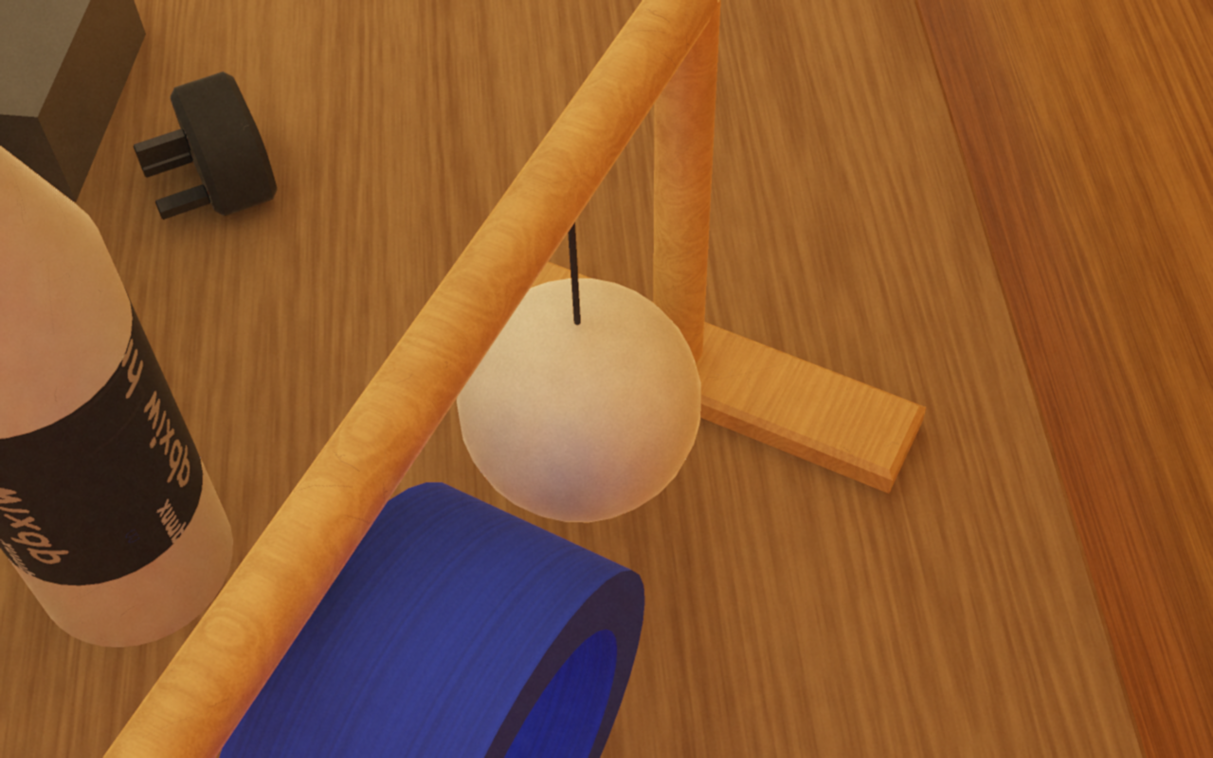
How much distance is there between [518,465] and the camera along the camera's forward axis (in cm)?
40.1

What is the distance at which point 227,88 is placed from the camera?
21.38 inches

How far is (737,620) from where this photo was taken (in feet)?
1.520

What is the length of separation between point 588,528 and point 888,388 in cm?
11.0

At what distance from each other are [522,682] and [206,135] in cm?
30.2

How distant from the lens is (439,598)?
0.304 meters

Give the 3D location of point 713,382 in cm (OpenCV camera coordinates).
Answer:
(3.4, 0.1, 49.8)

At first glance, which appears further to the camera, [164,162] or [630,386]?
[164,162]

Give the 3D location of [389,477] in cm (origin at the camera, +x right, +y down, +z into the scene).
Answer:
(-4.2, 1.9, 30.2)

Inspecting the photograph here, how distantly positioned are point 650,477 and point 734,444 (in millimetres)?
97

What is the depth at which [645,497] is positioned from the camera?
415mm

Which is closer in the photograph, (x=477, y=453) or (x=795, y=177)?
(x=477, y=453)

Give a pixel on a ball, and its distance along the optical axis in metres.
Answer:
(583,403), 0.392 metres

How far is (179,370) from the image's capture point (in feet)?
1.705

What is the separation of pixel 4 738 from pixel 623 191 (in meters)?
0.272

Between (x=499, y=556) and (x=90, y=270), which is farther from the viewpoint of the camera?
(x=90, y=270)

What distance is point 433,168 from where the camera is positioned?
56.9cm

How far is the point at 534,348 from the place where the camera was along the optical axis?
397mm
